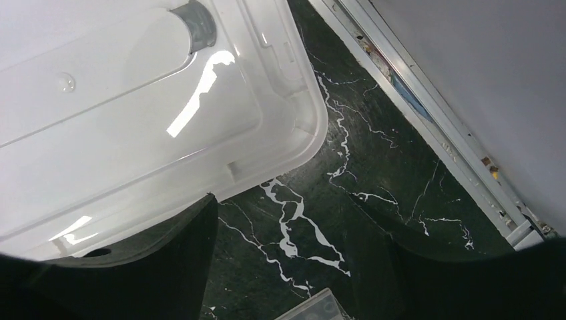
Prompt: Camera-to-white lid at pixel <146, 125> range in centimeters?
Response: 19.5 centimeters

Prompt: Looking at the image, does the white lid at pixel <146, 125> sit to the right of the end effector?
Response: No

